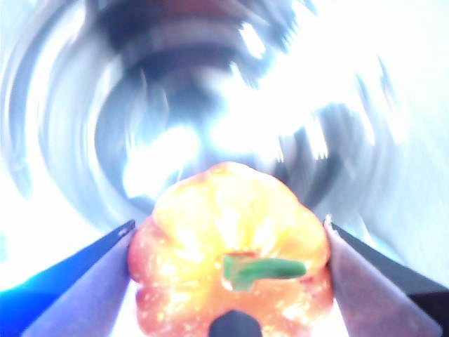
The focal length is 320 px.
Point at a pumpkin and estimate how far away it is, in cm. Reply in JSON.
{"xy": [231, 267], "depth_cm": 9.3}
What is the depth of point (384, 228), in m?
0.336
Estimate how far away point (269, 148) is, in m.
0.307
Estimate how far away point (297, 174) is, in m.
0.306
